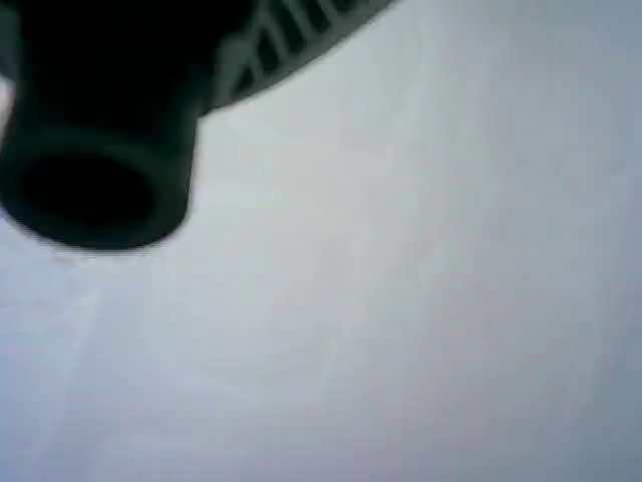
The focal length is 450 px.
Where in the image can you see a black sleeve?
(95, 166)

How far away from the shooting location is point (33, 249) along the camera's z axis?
27.6cm

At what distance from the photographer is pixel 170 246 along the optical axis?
0.912 feet

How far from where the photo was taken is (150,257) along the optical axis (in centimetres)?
27.9
